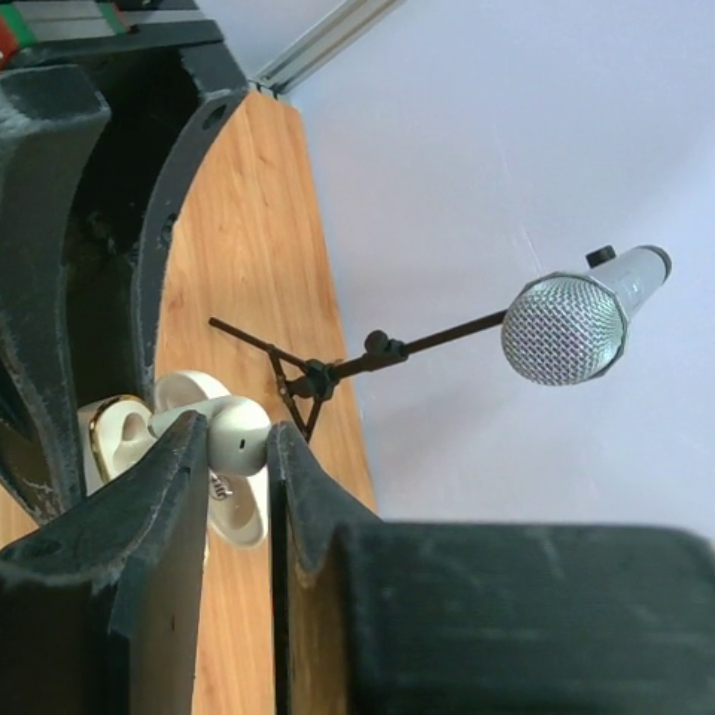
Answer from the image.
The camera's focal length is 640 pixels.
How far does the TCP still need to travel forward to reach the level of the microphone at (574,309)?
1: 9.6cm
2: 5.5cm
Answer: 1
Please report the left/right offset of the microphone at (574,309) from the gripper.
1: right: 13.0cm
2: left: 13.0cm
Answer: 1
Give me the range from the camera to the earbud.
1: 14.1cm
2: 27.6cm
3: 7.3cm
Answer: 1
